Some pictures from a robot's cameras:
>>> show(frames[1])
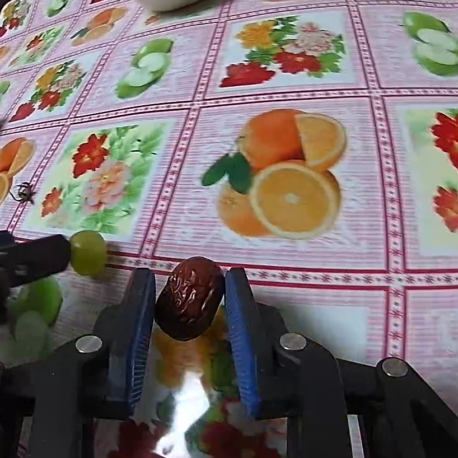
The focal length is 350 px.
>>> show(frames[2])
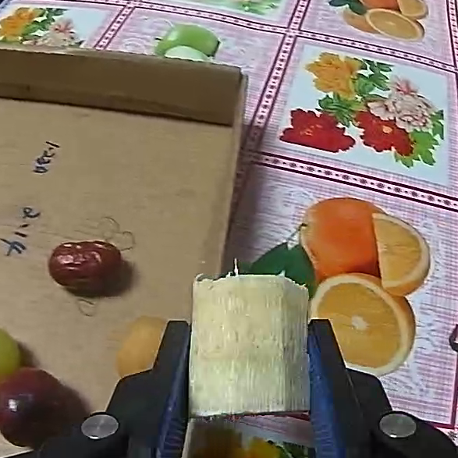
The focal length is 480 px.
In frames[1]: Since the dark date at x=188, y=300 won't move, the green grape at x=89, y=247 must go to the right in the image to meet it.
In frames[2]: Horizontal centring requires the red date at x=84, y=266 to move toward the right.
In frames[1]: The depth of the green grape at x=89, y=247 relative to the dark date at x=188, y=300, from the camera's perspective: farther.
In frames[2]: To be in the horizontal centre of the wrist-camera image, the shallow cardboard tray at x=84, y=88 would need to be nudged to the right.
